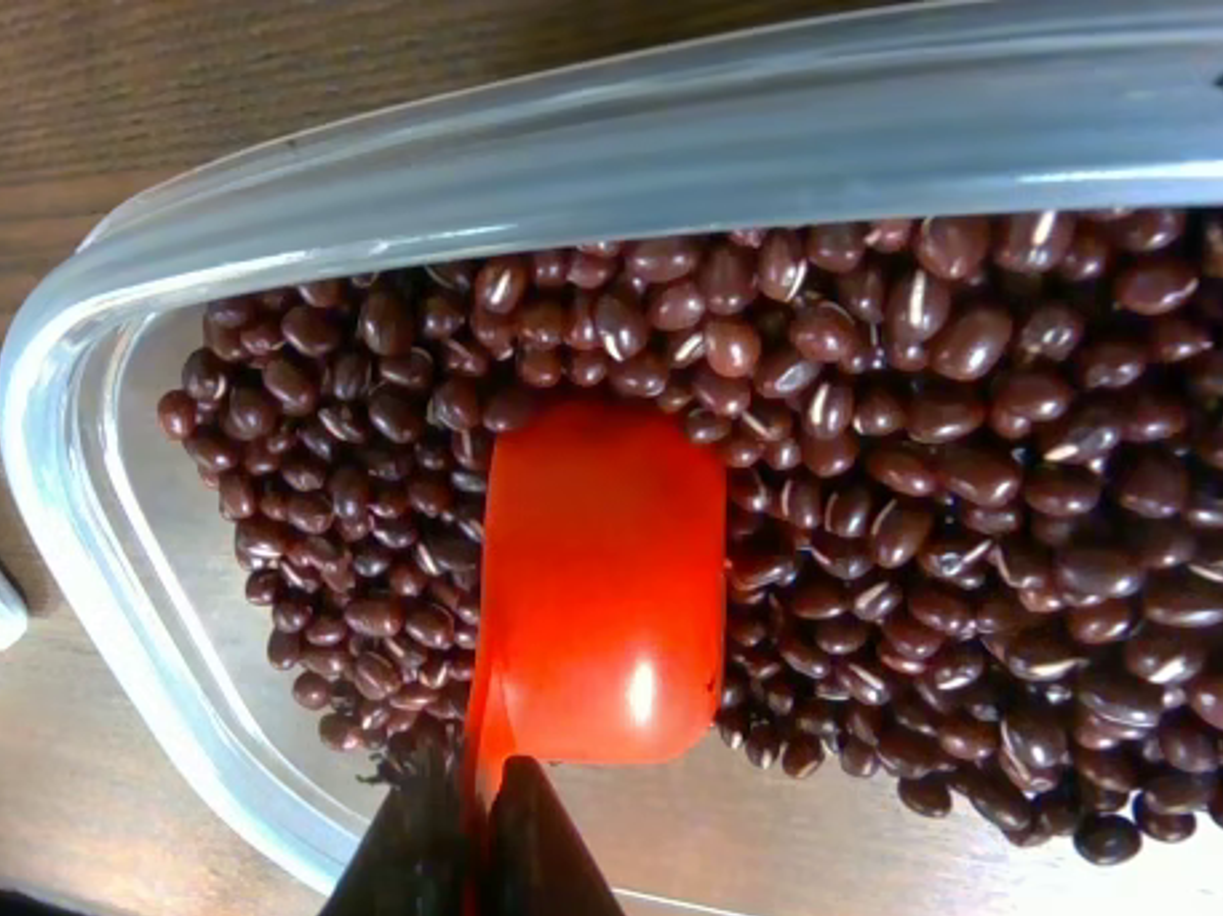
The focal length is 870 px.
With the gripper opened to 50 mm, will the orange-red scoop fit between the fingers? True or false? true
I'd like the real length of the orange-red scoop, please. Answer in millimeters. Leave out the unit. 44
